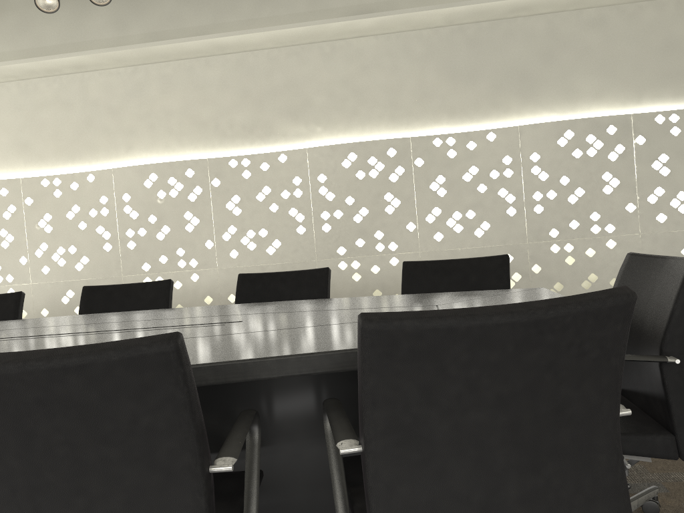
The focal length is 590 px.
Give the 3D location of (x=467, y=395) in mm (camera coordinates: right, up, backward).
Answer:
(181, -200, -849)

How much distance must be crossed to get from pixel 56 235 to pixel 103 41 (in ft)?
4.00

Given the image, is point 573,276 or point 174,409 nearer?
point 174,409

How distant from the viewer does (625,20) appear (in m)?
3.25

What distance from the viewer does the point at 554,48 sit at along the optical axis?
3.30 m

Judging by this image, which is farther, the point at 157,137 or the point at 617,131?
the point at 157,137

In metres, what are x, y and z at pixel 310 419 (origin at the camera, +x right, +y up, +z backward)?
(-0.07, -0.39, -1.40)

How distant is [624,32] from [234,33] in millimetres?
2139

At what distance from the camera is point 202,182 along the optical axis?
11.5 ft

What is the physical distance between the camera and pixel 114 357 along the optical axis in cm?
76

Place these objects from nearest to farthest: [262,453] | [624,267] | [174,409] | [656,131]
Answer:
[174,409], [262,453], [624,267], [656,131]

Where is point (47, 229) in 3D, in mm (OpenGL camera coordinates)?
(-1837, 169, -3698)

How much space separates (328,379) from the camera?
1405 millimetres

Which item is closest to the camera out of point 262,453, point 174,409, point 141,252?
point 174,409

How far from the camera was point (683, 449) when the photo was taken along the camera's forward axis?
1.30 m

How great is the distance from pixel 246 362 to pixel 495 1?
8.76 ft

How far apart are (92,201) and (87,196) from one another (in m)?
0.04

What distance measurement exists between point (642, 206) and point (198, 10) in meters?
2.78

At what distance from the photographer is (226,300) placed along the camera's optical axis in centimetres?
351

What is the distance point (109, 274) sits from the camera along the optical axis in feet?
11.7

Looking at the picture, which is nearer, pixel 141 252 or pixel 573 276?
pixel 573 276

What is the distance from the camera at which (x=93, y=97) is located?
11.9ft

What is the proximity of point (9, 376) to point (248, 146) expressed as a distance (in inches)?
114
